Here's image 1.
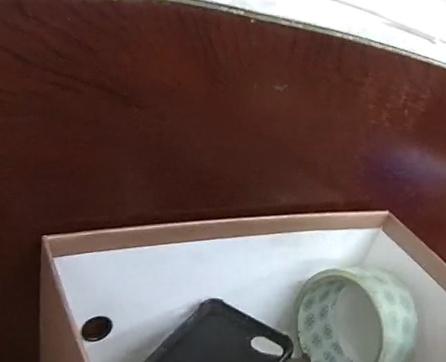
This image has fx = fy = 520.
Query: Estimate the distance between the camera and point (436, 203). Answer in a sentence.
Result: Along the camera's viewing axis, point (436, 203) is 436 mm out.
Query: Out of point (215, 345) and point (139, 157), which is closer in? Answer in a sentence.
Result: Looking at point (215, 345) and point (139, 157), the camera sits closer to point (139, 157).
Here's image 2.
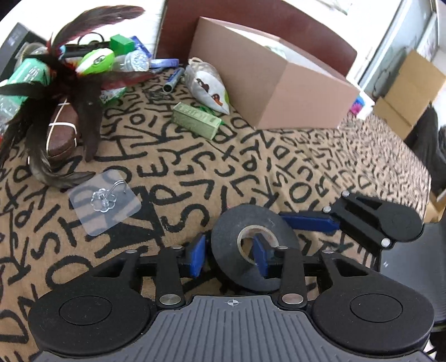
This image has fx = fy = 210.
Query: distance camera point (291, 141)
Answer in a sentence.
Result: In camera coordinates, point (291, 141) has a depth of 320 mm.
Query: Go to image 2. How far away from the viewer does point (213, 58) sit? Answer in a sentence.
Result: From where the picture was taken, point (213, 58) is about 340 mm away.
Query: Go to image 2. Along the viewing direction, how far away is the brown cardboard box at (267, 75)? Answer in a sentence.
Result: The brown cardboard box at (267, 75) appears at a camera distance of 249 mm.
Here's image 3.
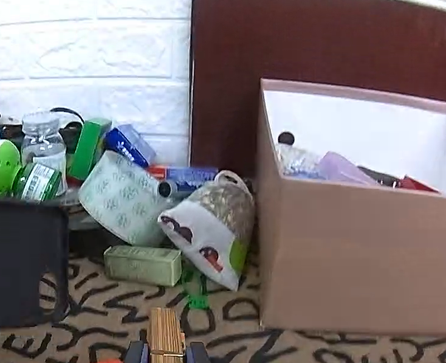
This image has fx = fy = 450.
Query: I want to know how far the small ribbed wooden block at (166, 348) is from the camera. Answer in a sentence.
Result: From where the picture was taken, the small ribbed wooden block at (166, 348) is about 124 mm away.
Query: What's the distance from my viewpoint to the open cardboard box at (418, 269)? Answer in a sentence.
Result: The z-distance from the camera to the open cardboard box at (418, 269) is 285 mm.
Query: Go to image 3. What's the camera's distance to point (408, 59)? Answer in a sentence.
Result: The z-distance from the camera to point (408, 59) is 521 mm.
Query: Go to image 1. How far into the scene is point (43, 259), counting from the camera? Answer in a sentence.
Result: The range from the camera to point (43, 259) is 252 mm.
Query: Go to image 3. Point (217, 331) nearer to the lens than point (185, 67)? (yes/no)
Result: Yes
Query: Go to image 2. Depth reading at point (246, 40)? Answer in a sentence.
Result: The estimated depth of point (246, 40) from the camera is 255 mm.
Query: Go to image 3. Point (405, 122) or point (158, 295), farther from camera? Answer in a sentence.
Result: Looking at point (405, 122) and point (158, 295), the one further back is point (405, 122).
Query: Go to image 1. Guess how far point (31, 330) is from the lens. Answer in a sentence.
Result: Relative to the camera, point (31, 330) sits at a depth of 278 mm.
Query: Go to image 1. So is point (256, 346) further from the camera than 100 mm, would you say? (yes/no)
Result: Yes
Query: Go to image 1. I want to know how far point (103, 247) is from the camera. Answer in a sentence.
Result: From the lens, point (103, 247) is about 271 mm away.
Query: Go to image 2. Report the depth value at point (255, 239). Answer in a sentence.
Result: The distance between the lens and point (255, 239) is 128 mm.
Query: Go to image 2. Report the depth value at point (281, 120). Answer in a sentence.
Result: The scene depth at point (281, 120) is 310 mm.
